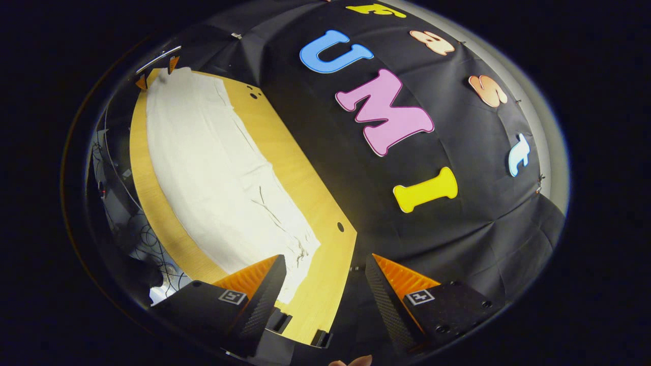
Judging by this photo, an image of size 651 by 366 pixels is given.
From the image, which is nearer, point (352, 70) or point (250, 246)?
point (250, 246)

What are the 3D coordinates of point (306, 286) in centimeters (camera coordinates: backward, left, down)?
(-37.2, 5.5, 31.2)

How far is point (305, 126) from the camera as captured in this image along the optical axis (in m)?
0.788

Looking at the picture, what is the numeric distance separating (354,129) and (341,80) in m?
0.286

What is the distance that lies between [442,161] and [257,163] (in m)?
0.733

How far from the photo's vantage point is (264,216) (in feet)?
1.317

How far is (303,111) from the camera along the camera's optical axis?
0.753 m

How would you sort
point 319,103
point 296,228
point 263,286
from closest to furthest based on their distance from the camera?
point 263,286, point 296,228, point 319,103

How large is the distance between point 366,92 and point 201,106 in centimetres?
65.4

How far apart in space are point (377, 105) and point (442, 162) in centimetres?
39.6

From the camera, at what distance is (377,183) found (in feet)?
2.438

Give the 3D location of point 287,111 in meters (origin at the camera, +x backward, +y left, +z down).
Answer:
(-0.790, 0.213, -0.475)

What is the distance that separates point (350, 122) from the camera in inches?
26.90

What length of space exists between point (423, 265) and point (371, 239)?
1.223 ft

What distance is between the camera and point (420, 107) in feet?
1.724

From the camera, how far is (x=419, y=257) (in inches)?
29.98

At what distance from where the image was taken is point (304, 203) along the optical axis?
63.3 cm

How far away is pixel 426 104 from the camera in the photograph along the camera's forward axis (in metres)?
0.510

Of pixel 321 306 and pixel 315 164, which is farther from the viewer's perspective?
pixel 315 164

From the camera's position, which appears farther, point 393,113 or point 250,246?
point 393,113

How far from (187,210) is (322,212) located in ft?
1.785

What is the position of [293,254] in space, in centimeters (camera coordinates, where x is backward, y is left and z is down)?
(-41.2, 9.2, 21.3)

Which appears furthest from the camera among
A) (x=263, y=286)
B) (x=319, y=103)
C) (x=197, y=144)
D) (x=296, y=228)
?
(x=319, y=103)
